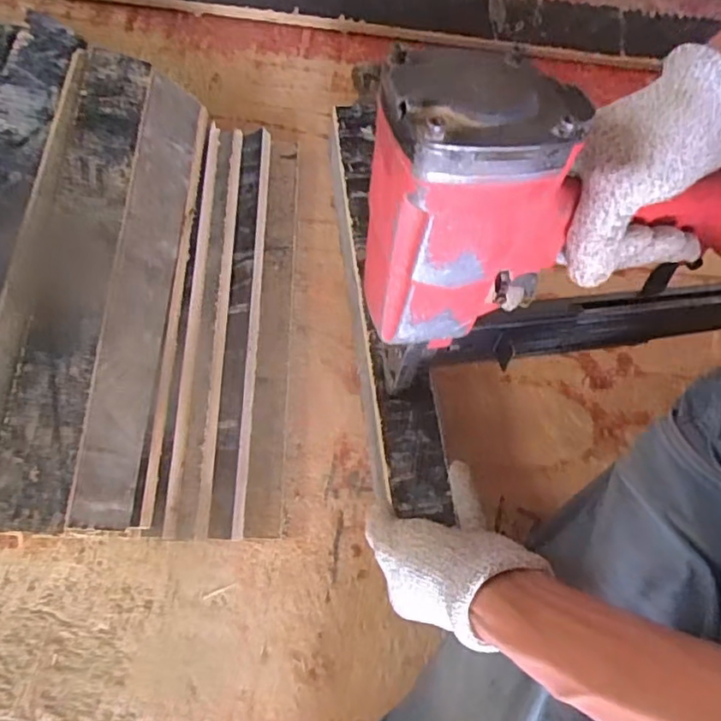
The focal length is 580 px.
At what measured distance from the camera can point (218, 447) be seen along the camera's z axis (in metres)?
0.465

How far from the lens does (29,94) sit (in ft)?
1.444

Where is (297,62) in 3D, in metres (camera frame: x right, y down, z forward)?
(-0.067, -0.316, 0.609)

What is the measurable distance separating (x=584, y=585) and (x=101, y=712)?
1.210ft

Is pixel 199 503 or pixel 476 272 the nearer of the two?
pixel 476 272

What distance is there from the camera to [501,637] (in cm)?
30.9

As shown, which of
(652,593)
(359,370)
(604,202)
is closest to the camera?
(604,202)

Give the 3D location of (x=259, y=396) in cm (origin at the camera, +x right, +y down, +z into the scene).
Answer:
(-8.6, 3.1, 49.1)

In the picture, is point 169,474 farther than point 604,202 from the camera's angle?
Yes

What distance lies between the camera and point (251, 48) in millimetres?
610

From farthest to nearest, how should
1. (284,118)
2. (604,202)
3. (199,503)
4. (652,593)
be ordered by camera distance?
(284,118) → (199,503) → (652,593) → (604,202)

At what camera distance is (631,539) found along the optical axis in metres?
0.375

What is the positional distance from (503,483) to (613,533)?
12.4 centimetres

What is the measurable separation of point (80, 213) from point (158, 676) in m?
0.356

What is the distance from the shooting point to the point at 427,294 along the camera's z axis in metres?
0.301

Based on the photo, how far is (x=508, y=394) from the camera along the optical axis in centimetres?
52.2

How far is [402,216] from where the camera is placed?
26.0 cm

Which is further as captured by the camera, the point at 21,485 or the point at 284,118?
the point at 284,118

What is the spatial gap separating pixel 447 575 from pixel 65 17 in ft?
2.188

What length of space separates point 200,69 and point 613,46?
1.436ft

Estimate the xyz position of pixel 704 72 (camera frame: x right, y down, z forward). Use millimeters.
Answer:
(165, -138, 277)

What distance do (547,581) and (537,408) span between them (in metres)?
0.209

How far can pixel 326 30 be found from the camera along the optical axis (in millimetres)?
618
